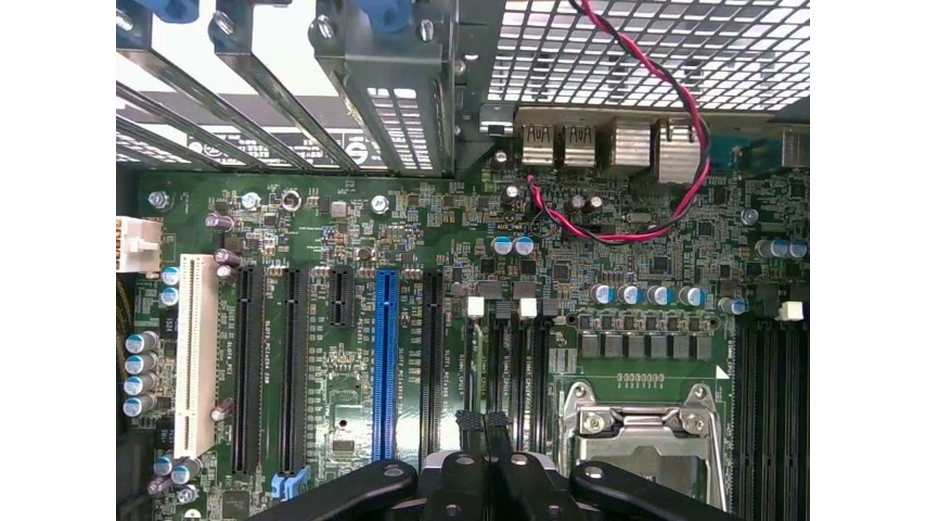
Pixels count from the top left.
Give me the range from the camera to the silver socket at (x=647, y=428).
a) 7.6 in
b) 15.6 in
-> a
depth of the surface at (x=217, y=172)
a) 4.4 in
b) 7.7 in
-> b
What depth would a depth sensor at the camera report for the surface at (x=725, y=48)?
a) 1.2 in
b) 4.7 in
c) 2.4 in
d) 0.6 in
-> b
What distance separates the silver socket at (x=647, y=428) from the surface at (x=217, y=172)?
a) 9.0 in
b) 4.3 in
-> a
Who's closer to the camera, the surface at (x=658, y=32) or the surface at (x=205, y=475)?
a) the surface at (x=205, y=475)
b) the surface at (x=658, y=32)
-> b
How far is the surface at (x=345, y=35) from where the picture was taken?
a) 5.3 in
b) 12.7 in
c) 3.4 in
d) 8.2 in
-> c
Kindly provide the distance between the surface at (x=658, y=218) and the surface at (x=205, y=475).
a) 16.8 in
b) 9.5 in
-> b
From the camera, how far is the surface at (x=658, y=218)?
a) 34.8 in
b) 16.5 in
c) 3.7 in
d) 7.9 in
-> d
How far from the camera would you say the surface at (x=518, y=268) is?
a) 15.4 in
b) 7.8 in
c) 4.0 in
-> b
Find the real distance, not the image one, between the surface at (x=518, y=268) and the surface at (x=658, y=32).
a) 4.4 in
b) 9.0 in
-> a
